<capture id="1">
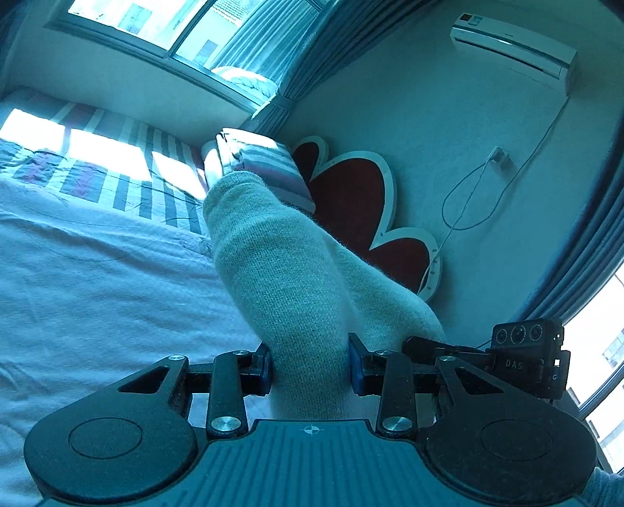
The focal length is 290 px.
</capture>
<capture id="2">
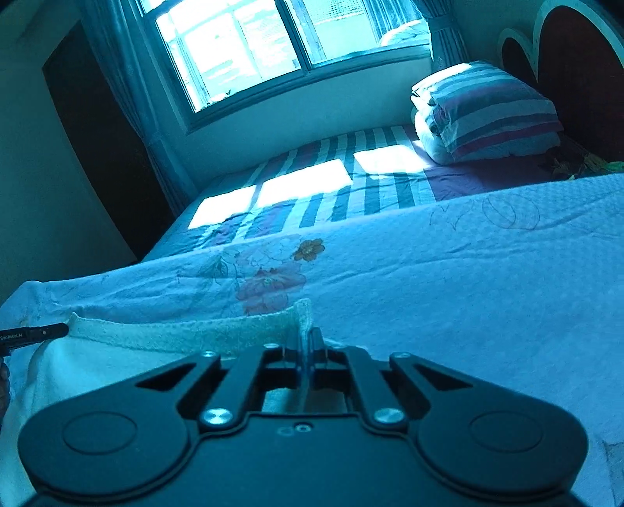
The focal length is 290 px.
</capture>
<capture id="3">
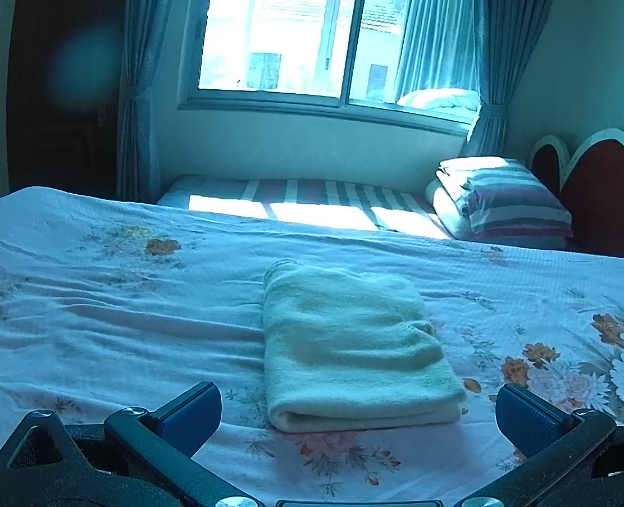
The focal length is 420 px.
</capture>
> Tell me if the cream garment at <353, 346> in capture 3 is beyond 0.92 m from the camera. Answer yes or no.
No.
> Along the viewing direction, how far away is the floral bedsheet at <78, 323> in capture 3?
0.45 m.
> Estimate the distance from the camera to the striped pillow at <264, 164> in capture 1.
1.34 m.
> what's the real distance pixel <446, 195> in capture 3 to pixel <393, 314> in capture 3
1.55 m.
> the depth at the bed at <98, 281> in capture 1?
0.26 m.
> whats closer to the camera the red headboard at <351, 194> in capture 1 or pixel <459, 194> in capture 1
Pixel <459, 194> in capture 1.
